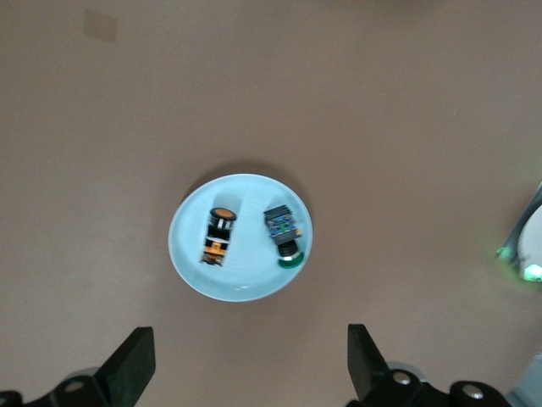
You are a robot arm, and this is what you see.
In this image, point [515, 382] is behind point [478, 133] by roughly 23.3cm.
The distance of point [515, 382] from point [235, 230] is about 69.9cm.
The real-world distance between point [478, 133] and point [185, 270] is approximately 44.4cm.
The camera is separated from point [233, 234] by 43.7cm.
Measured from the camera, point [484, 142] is 46.0cm away.
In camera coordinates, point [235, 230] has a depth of 43.5cm.
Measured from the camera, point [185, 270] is 43.3cm away.
